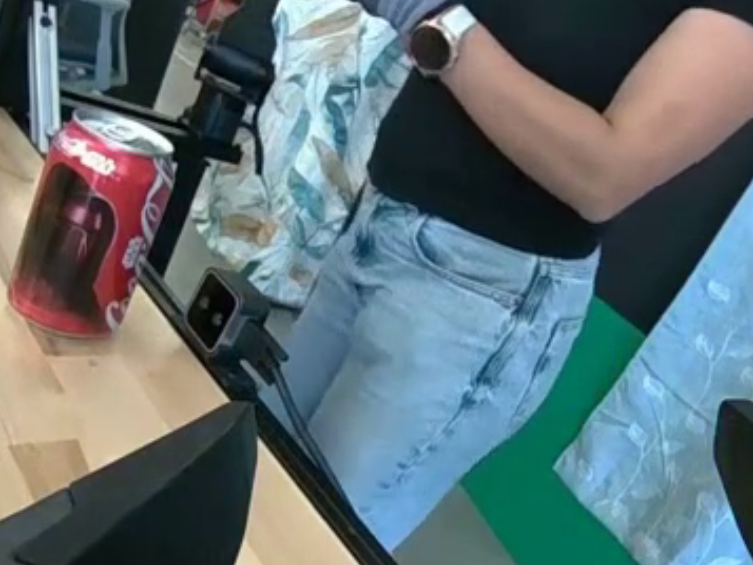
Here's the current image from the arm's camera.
Prompt: How deep is the red can relative to the fingertips, in the gripper's pointing direction (cm)? A rough figure will do. Say it as you would aloud.
Response: twenty-seven centimetres

Prompt: how far is the red can off the gripper centerline, left or right (cm)? A rough figure will do. Say it as you would aloud.
Response: left by twenty centimetres

